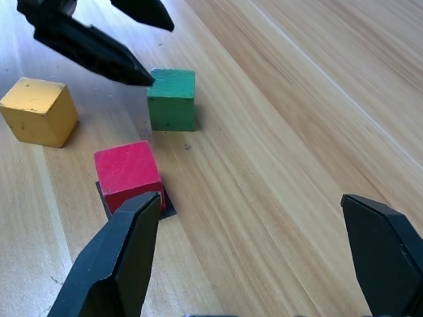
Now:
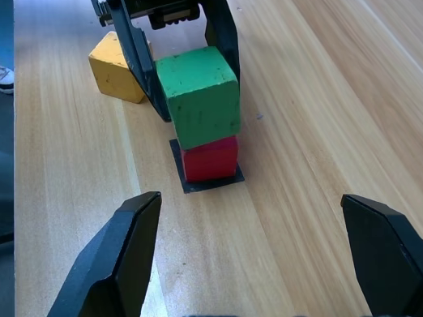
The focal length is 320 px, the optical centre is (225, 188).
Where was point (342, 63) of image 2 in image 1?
[264, 87]
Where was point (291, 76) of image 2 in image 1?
[216, 104]
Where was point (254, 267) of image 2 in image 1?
[193, 304]
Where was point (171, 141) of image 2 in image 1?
[96, 183]
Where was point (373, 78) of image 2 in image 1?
[295, 98]
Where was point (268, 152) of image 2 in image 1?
[199, 182]
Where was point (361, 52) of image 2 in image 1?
[281, 75]
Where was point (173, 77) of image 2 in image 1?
moved
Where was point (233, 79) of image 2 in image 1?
moved
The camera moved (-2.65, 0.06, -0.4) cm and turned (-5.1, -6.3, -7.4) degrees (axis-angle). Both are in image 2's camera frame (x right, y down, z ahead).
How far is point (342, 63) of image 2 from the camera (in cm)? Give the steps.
Same point in image 1: (264, 87)
Lens distortion: small
With the camera's turn undone = (264, 87) rotated by (5.1, 6.3, 7.4) degrees = (318, 61)
Shift in x = 318 - 342 = -24 px
Pixels from centre = 318 - 225 = 93 px
Depth = (focal length * move right - pixels from centre * move ahead) / shift = (320 * (-2.65) - 93 * (-0.4)) / (-24) = (-848 - (-37.2)) / (-24) = -810.8 / (-24) = 33.8 cm
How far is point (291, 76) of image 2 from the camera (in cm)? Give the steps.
Same point in image 1: (216, 104)
Lens distortion: small
With the camera's turn undone = (216, 104) rotated by (5.1, 6.3, 7.4) degrees = (265, 74)
Shift in x = 265 - 291 = -26 px
Pixels from centre = 265 - 225 = 40 px
Depth = (focal length * move right - pixels from centre * move ahead) / shift = (320 * (-2.65) - 40 * (-0.4)) / (-26) = (-848 - (-16)) / (-26) = -832 / (-26) = 32.0 cm
